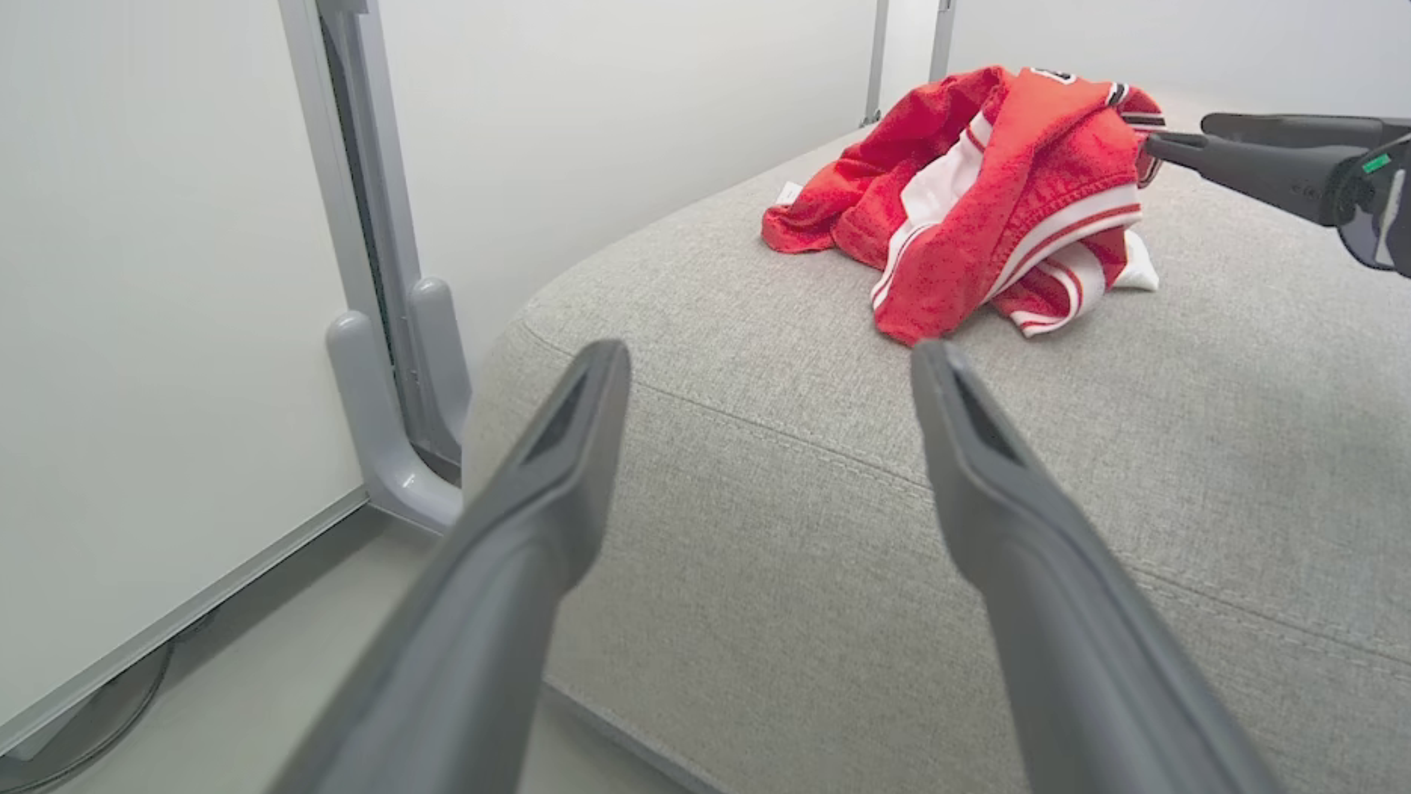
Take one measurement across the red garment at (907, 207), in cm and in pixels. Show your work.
Real size ≈ 20.8 cm
Edges: (764, 217), (1136, 193)
Size in the image = √((1136 - 764)² + (217 - 193)²) = 373 px
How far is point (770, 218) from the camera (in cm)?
45.0
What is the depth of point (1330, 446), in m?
0.30
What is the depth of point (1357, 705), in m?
0.23
